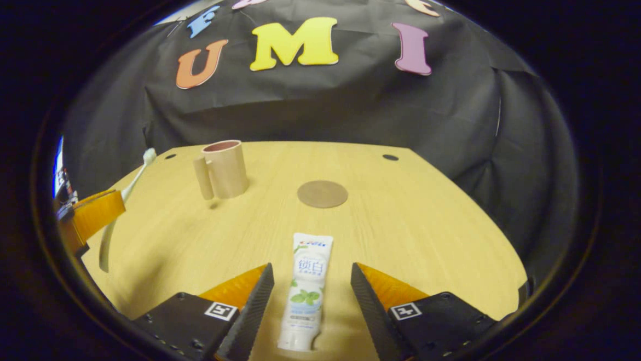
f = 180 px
Estimate the camera's range to the wooden desktop at [401, 229]. Measure in millimeters. Reply in plain English. -> Its depth is about 226mm.
I'd like the distance from the camera to the cup at [224, 168]. Measure in millimeters. Reply in plain English. -> Somewhere near 251mm.
How far from the camera would you say the round brown coaster at [322, 194] is in millimeters? Reply in plain English. -> That's 309mm.
How far does the camera sit from point [384, 86] in millimeters? Reply in plain English. -> I'd estimate 522mm.
Between the round brown coaster at [322, 194] and the cup at [224, 168], how far is it in millimeters? Reply in plain English. -> Estimated: 176mm.
